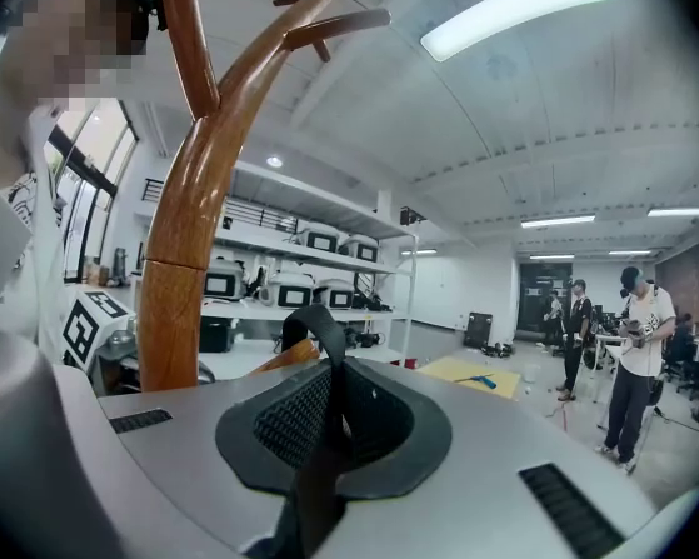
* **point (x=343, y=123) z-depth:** 1.594 m
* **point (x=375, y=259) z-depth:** 1.673 m
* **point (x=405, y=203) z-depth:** 2.628 m
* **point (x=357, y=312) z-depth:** 1.584 m
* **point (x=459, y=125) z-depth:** 1.372 m
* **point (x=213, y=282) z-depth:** 1.009 m
